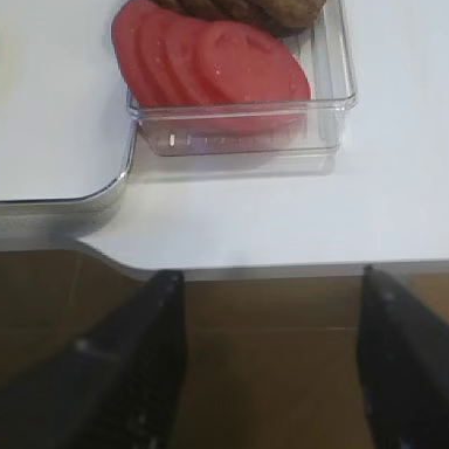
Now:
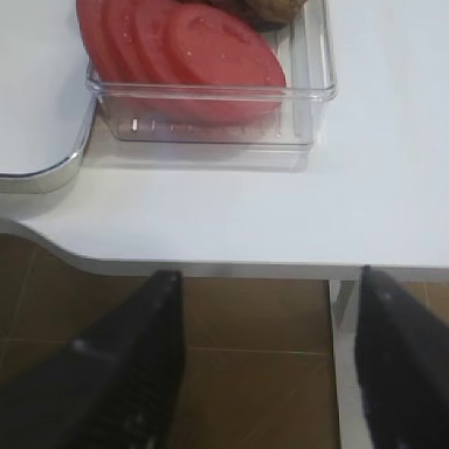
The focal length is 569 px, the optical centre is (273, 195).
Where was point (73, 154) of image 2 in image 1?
[120, 175]
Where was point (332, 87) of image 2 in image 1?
[353, 95]
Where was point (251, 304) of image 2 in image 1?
[291, 284]
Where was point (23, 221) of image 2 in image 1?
[81, 238]
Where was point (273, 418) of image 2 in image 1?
[318, 391]
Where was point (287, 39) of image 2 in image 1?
[308, 41]
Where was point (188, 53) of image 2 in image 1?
[217, 72]
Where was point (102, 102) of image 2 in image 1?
[142, 124]
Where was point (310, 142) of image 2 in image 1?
[335, 144]
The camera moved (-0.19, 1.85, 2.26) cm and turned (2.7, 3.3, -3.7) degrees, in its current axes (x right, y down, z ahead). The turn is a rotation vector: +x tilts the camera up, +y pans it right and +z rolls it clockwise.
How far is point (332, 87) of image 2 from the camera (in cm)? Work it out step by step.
In image 1: (353, 95)
Lens distortion: small
Without the rotation = (353, 95) rotated by (-2.7, -3.3, 3.7) degrees = (325, 127)
Parallax in y = 127 − 87 = 40 px
Pixels from centre = 127 − 195 = -68 px
Depth = (focal length × move down − pixels from centre × move ahead) / parallax = (569 × 1.85 − (-68) × 2.26) / 40 = (1052.65 − (-153.68)) / 40 = 1206.33 / 40 = 30.2 cm
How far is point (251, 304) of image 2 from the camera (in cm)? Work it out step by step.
In image 1: (291, 284)
Lens distortion: small
Without the rotation = (291, 284) rotated by (-2.7, -3.3, 3.7) degrees = (252, 312)
Parallax in y = 312 − 304 = 8 px, too small to triangulate
Depth ≈ 116.4 cm
